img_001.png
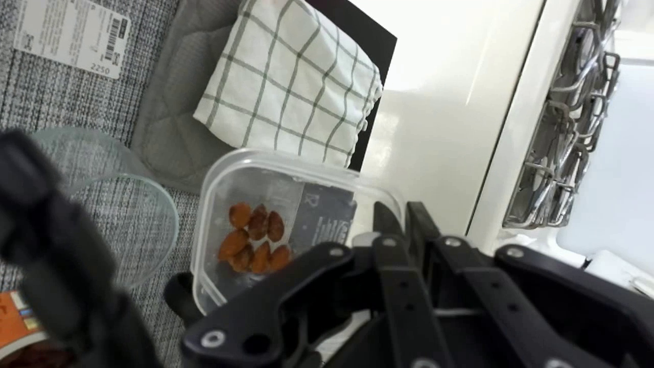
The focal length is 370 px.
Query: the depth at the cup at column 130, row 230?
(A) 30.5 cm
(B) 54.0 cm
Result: (A)
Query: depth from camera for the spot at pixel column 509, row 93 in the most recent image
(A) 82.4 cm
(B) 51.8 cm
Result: (B)
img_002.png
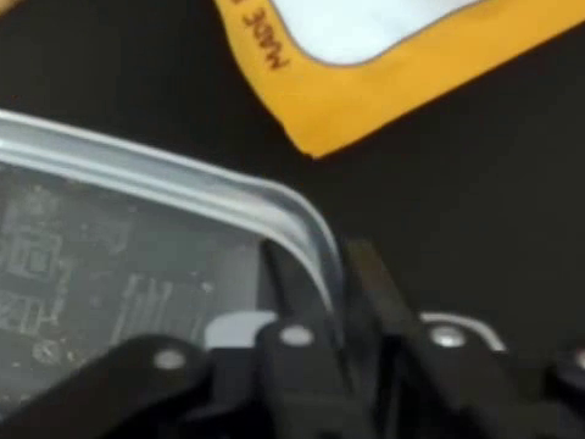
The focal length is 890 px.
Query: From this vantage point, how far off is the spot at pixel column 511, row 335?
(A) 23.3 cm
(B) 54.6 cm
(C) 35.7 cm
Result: (A)
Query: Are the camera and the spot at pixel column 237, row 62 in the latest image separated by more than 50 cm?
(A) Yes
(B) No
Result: (B)
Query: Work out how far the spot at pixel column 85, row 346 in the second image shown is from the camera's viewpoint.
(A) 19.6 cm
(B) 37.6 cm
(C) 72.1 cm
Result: (A)
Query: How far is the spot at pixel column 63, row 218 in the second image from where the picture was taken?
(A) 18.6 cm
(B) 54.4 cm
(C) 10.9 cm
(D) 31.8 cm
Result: (A)
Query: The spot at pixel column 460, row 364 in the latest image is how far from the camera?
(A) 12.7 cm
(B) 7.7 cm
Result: (A)
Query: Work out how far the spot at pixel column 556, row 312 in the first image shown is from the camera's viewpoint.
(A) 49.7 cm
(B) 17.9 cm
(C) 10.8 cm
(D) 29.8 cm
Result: (C)
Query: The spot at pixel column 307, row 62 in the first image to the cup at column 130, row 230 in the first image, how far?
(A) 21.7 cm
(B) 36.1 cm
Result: (A)
